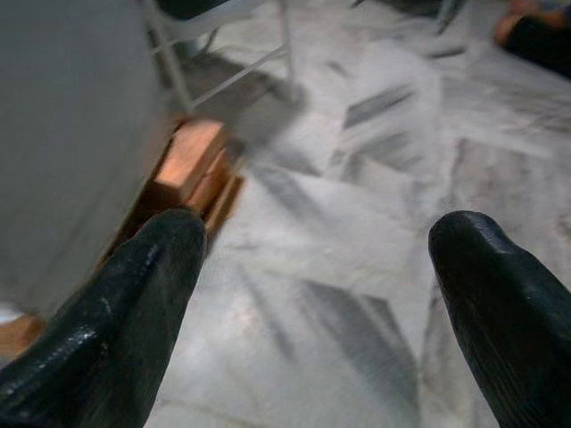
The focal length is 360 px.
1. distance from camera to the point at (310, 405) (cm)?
approximately 69.6 cm
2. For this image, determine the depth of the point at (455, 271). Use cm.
approximately 8.7 cm
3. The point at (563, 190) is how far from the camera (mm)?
approximately 1035 mm
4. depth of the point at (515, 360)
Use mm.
approximately 66 mm
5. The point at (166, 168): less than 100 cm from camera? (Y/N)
Y
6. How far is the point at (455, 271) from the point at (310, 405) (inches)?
approximately 27.9 in
